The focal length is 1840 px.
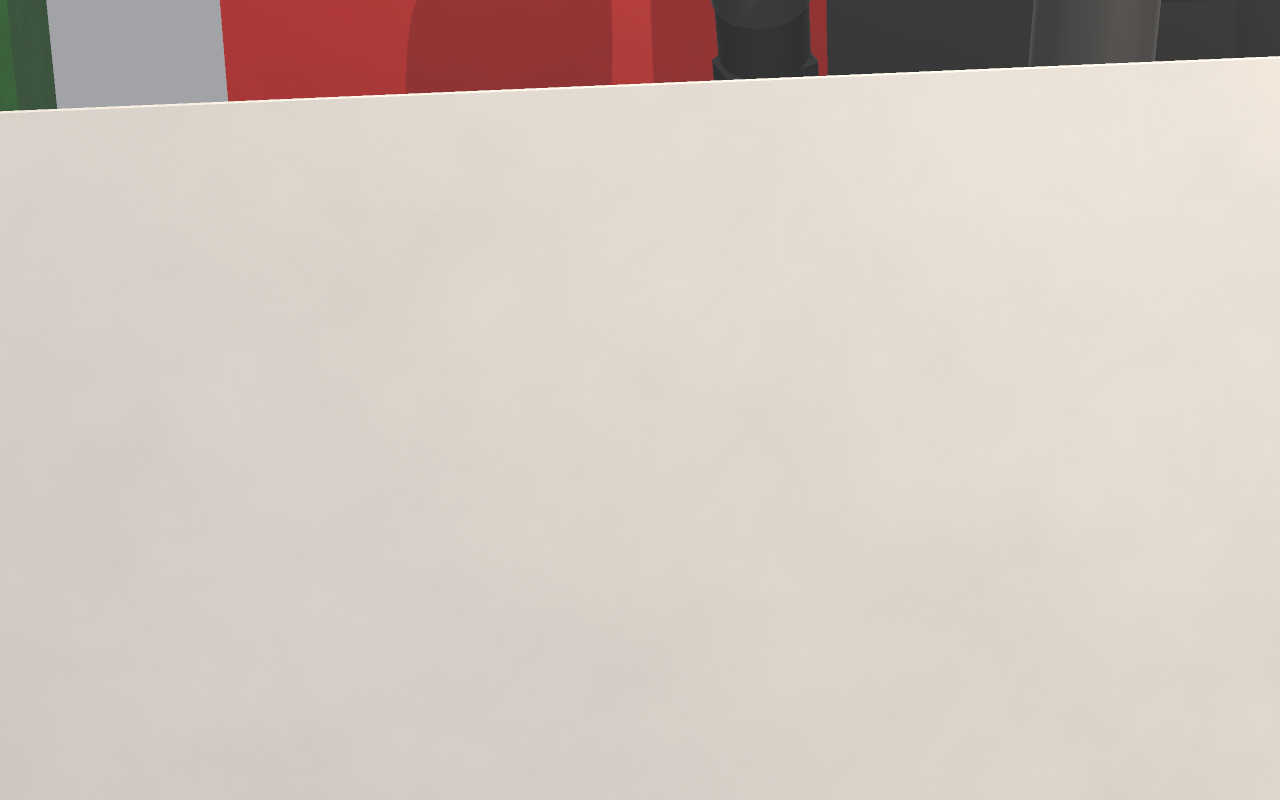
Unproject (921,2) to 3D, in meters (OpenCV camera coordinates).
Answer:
(0.206, -0.290, 1.341)

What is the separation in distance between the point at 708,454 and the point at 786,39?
0.738 m

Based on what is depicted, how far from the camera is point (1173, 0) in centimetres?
129.6

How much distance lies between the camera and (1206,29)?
4.166 feet

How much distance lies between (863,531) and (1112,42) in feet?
1.759

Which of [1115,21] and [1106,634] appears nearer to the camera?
[1106,634]

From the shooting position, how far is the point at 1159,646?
59.2 cm

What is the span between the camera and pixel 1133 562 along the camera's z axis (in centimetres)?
58.5

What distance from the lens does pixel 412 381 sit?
54.9 cm

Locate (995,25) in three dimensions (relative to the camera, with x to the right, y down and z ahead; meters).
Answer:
(0.258, -0.272, 1.331)

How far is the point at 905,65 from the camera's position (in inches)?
53.29

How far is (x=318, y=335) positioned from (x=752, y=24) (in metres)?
0.748

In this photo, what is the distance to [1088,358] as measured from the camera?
0.570m

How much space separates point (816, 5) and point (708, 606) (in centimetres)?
108.7

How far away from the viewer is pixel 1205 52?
127.3 centimetres

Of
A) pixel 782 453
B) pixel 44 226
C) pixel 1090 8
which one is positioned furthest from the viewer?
pixel 1090 8

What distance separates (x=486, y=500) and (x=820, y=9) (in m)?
1.099

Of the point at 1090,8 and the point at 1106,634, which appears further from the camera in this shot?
the point at 1090,8

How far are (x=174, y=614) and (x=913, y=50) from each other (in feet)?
3.029

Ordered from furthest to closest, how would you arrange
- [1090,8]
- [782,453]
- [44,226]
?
[1090,8], [782,453], [44,226]

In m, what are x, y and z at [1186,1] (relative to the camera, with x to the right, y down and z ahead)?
(0.385, -0.281, 1.294)

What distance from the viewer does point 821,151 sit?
549mm
